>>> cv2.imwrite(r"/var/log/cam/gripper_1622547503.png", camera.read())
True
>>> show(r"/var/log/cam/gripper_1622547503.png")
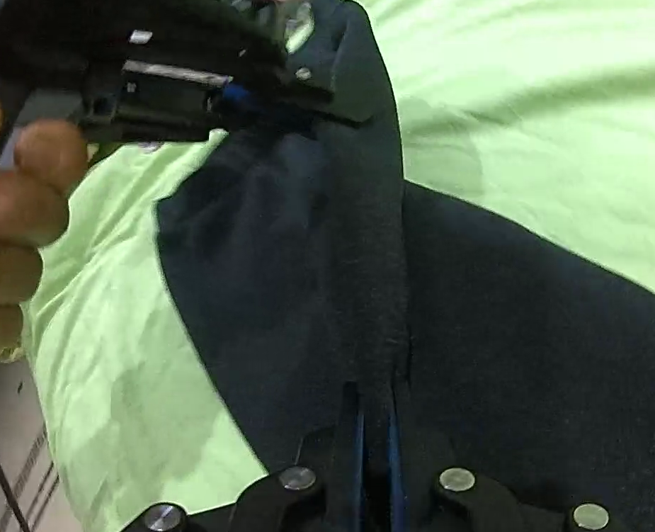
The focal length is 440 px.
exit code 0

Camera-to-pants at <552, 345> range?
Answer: about 4.8 in
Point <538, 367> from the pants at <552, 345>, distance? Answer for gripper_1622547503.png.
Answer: about 0.3 in
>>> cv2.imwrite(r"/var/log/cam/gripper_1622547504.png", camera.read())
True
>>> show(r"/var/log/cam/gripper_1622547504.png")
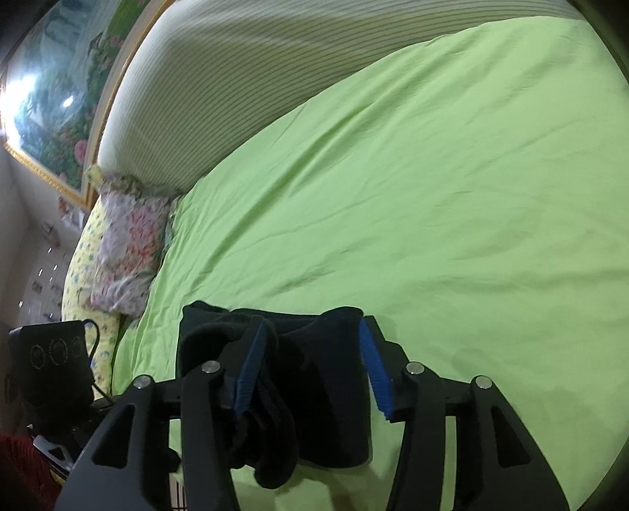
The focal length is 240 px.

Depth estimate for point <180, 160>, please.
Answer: about 19.0 in
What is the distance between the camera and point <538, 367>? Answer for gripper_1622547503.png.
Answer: about 4.7 in
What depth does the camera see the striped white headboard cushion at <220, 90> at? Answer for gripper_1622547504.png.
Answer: about 12.8 in
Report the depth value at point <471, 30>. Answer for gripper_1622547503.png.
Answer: about 10.0 in
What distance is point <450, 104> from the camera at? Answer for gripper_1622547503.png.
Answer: about 9.3 in
